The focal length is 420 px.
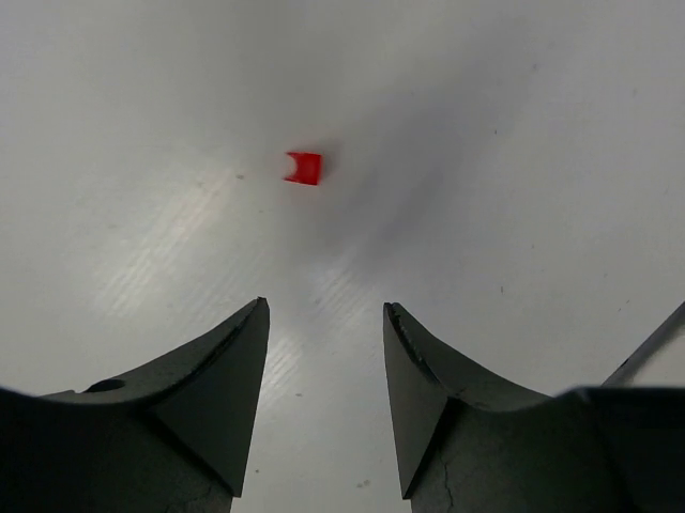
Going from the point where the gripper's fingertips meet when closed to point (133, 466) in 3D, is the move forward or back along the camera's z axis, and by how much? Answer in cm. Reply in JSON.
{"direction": "back", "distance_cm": 9.0}

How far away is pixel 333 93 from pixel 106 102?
121 millimetres

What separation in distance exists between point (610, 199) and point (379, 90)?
0.533 feet

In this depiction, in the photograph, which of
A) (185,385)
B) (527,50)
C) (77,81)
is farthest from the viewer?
(527,50)

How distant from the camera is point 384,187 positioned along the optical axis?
24.6cm

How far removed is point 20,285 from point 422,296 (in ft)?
0.773

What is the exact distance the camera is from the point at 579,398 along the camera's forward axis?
3.5 cm

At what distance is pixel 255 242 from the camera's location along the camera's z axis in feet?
0.805

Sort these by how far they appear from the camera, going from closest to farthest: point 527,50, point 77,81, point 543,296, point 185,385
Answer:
point 185,385 → point 77,81 → point 527,50 → point 543,296

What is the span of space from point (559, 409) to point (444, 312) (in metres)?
0.236

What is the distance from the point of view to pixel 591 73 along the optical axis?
24.4 centimetres

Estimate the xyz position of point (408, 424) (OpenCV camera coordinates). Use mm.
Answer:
(16, 39, 97)

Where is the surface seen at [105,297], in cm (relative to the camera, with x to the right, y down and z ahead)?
(-13.8, 2.3, 24.3)

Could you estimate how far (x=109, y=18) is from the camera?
21.2 cm

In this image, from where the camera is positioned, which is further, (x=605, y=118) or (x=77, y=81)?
(x=605, y=118)

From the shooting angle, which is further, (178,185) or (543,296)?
(543,296)

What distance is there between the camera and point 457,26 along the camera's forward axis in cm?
23.1

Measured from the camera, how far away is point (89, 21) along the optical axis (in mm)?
211

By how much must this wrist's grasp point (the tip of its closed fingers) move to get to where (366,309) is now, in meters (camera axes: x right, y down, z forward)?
(0.022, 0.014, 0.112)

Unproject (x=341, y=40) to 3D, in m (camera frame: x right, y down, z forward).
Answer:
(0.001, -0.119, 0.226)

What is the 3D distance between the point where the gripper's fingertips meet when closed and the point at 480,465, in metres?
0.097

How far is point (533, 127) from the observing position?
0.814ft

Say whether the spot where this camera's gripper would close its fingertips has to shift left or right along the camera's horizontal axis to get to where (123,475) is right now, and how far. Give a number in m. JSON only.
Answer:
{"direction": "left", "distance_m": 0.025}

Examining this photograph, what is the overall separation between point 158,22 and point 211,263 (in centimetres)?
13.0

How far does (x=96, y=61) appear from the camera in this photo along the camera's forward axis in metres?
0.216

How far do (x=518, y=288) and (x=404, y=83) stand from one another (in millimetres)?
146
